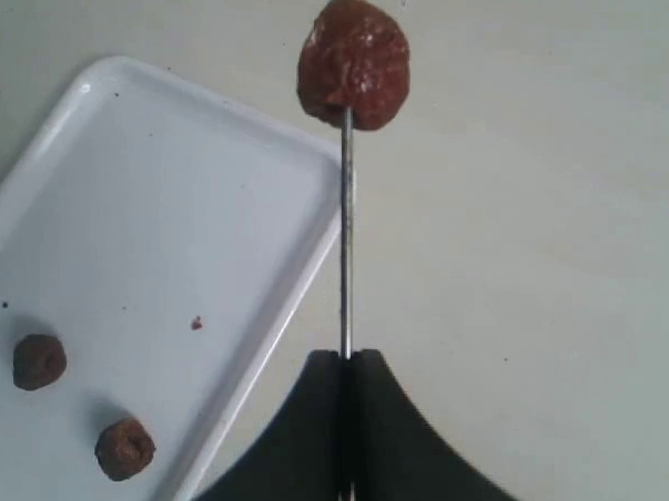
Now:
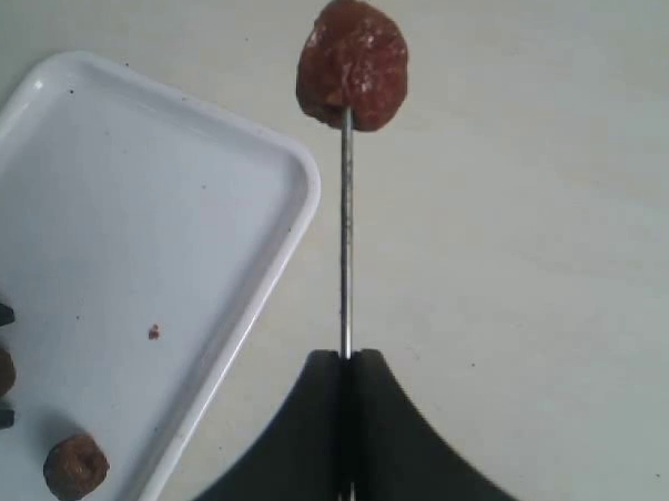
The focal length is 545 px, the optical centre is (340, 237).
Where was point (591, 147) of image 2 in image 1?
[619, 151]
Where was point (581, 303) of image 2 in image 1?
[607, 302]
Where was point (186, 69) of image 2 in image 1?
[225, 73]
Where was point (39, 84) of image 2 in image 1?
[87, 87]
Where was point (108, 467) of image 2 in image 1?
[154, 449]
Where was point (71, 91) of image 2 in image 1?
[116, 94]
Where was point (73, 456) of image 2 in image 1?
[123, 438]
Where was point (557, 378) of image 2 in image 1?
[582, 374]
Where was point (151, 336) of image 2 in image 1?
[194, 327]
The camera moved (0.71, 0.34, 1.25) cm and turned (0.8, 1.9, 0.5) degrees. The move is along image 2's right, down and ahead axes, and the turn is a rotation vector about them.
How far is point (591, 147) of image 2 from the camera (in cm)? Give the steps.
Match in image 1: (619, 151)
Lens distortion: small
Without the rotation = (619, 151) rotated by (-0.8, -1.9, -0.5) degrees = (595, 158)
Shift in y = 158 - 147 = 11 px
Pixels from centre = 158 - 237 = -79 px
Depth = (focal length · move down - pixels from centre · move ahead) / shift = (545 · 0.34 - (-79) · 1.25) / 11 = (185.3 - (-98.75)) / 11 = 284.05 / 11 = 25.8 cm
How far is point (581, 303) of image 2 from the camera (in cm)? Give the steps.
Match in image 1: (607, 302)
Lens distortion: small
Without the rotation = (607, 302) rotated by (-0.8, -1.9, -0.5) degrees = (586, 306)
Shift in x = 586 - 581 = 5 px, too small to triangulate
Depth ≈ 23.3 cm
